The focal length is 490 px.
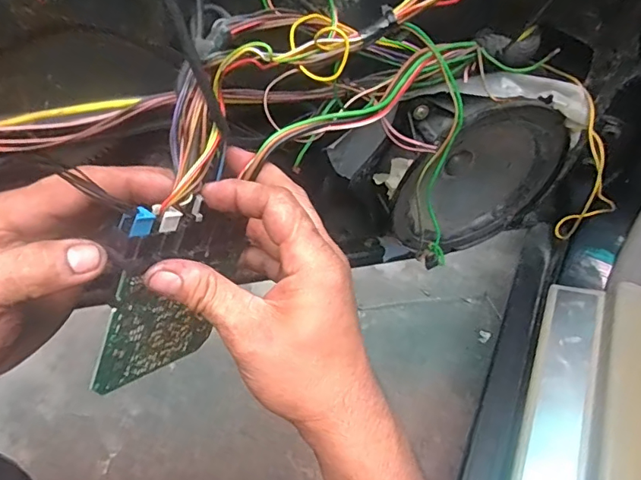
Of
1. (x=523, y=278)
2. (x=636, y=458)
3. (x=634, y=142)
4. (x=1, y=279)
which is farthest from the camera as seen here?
(x=523, y=278)

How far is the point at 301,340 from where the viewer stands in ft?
0.77

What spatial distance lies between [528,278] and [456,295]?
0.32 metres

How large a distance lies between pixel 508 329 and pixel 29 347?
466 mm

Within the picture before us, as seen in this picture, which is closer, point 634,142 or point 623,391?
point 623,391

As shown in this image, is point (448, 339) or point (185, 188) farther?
point (448, 339)

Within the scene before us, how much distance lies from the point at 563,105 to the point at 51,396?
2.554ft

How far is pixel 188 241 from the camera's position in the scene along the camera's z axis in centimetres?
26.5

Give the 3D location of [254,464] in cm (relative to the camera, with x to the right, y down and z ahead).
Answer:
(-9.5, 32.6, 70.9)

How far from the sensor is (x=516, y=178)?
44.5 centimetres

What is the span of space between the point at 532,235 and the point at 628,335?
0.22 m

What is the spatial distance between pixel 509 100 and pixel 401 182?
99 mm

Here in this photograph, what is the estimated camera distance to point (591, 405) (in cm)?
42.2

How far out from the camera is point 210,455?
702 millimetres

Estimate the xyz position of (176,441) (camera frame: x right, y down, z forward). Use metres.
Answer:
(-0.209, 0.293, 0.709)

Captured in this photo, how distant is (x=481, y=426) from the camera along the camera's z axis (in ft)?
1.58

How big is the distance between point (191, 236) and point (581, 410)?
14.64 inches

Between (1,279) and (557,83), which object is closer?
(1,279)

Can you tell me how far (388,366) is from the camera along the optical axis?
2.733 ft

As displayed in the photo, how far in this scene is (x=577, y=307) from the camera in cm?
49.8

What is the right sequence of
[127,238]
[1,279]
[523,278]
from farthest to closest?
[523,278] → [127,238] → [1,279]

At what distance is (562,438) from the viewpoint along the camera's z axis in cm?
42.5

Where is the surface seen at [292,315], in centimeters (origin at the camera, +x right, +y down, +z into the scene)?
(-1.4, 3.6, 23.3)
